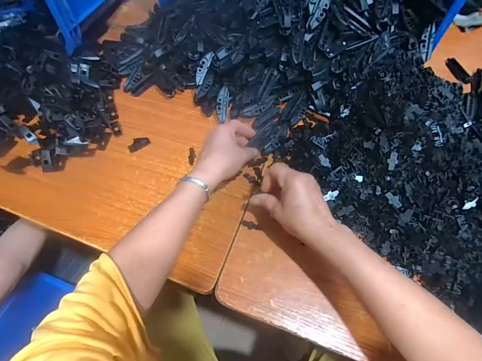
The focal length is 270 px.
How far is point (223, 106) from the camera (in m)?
0.515
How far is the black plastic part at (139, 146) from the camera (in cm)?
51.3
